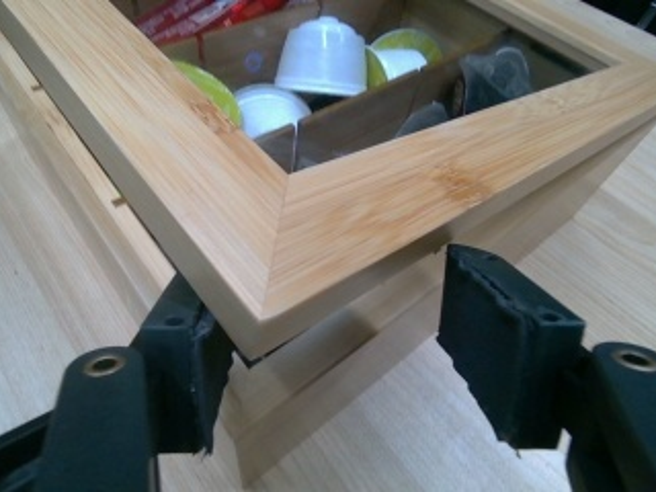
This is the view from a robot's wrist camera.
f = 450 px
range to the spot at pixel 472,148 = 113 mm
range delta the spot at pixel 431,113 minus the spot at pixel 273,255 = 133 mm
sensor-to-spot at pixel 181,411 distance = 69 mm
the spot at pixel 560,378 depth from viewpoint = 72 mm
